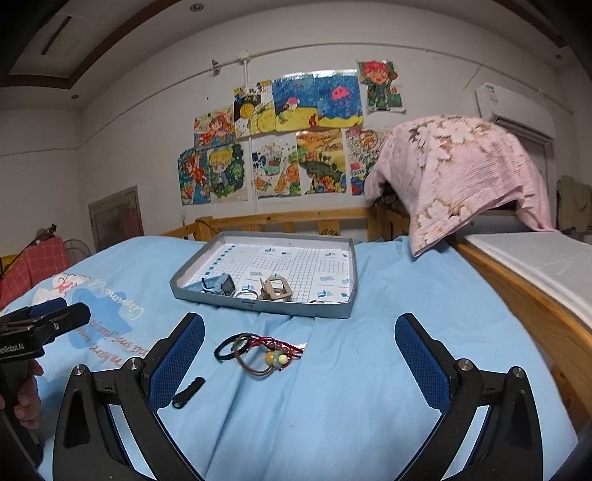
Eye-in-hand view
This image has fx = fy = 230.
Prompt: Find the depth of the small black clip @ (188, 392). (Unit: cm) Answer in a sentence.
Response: The depth of the small black clip @ (188, 392) is 19.6 cm.

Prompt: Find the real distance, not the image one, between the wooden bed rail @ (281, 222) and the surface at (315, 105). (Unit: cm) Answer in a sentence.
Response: A string stretched from the wooden bed rail @ (281, 222) to the surface at (315, 105) would measure 70.9 cm.

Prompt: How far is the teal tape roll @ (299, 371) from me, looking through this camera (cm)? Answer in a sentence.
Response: I don't see the teal tape roll anywhere in the frame.

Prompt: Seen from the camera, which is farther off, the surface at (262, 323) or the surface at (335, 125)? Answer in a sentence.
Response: As for the surface at (262, 323) and the surface at (335, 125), the farther away is the surface at (335, 125).

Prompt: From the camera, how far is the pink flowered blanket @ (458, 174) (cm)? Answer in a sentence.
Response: In this image, the depth of the pink flowered blanket @ (458, 174) is roughly 38.7 cm.

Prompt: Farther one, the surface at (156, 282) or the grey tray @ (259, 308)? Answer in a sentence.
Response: Comparing how far the surface at (156, 282) and the grey tray @ (259, 308) are from the camera, the farther is the surface at (156, 282).

